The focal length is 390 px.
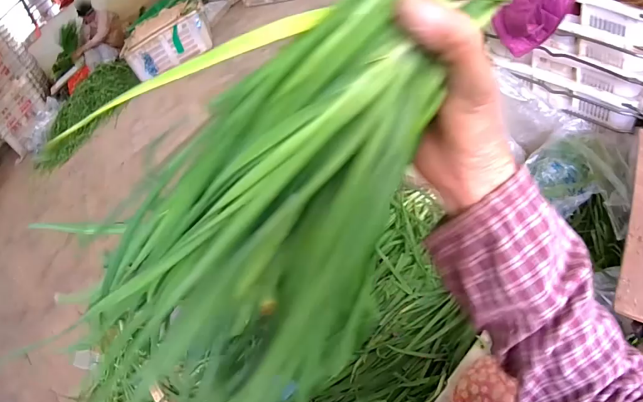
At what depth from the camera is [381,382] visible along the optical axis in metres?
0.548

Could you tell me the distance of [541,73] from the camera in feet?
3.377

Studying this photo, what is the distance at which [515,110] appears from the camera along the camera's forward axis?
1.043 metres

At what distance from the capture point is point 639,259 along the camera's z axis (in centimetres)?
50.8

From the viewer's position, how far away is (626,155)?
0.808 metres

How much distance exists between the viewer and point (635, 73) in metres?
0.825

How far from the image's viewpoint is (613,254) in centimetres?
73.2
